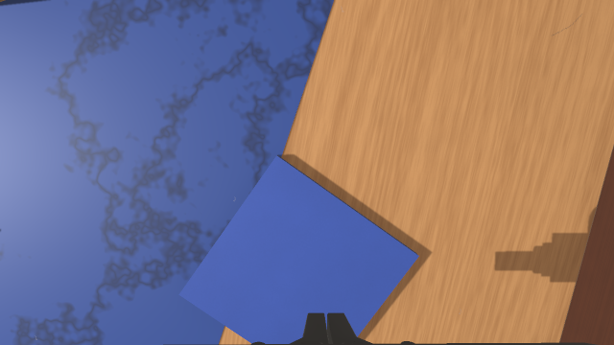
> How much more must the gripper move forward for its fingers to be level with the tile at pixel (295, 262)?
0.060 m or so.
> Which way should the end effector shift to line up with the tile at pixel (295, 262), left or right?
Should be left.
